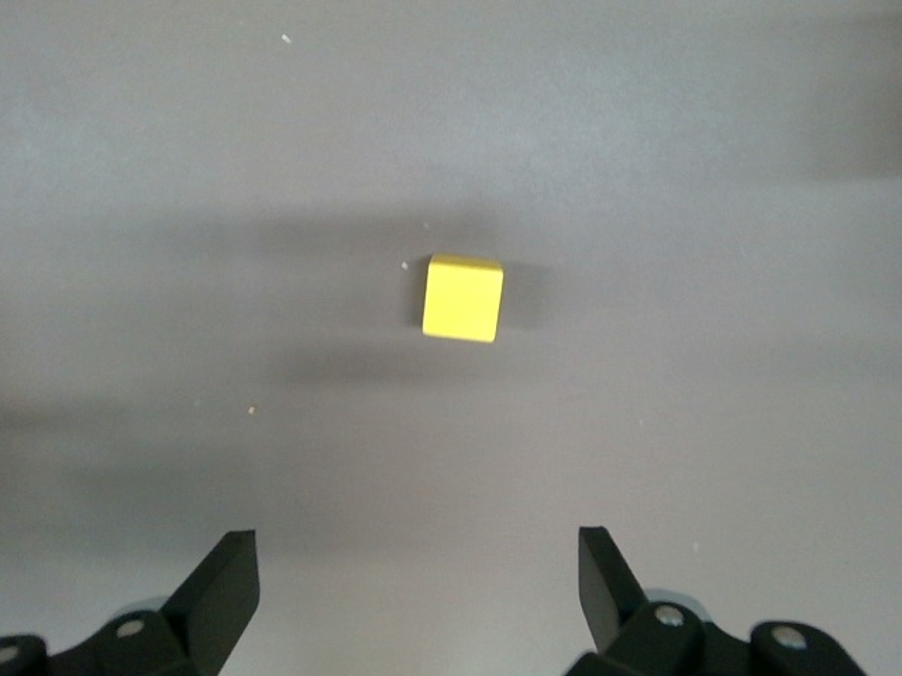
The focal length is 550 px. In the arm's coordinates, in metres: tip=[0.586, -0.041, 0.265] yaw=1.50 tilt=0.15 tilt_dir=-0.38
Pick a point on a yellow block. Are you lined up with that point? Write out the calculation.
Yellow block: pixel (461, 309)
Going straight down, the gripper lands at: (452, 328)
Gap right in the image ≈ 0.008 m
Gap up in the image ≈ 0.026 m
Image right, in the arm's axes = (cos(yaw), sin(yaw)) = (cos(1.50), sin(1.50)) = (0.071, 0.997)
Image up, in the arm's axes = (-sin(yaw), cos(yaw)) = (-0.997, 0.071)
Move = gap right × image right + gap up × image up = 0.008 × (0.071, 0.997) + 0.026 × (-0.997, 0.071) = (-0.025, 0.010) m
New position = tip + move = (0.586, -0.041) + (-0.025, 0.010) = (0.561, -0.031) m
Distance to move = √((-0.025)² + 0.010²) = 0.027 m
Lined up (within 0.02 m)? 0.027 ≥ 0.02, so no
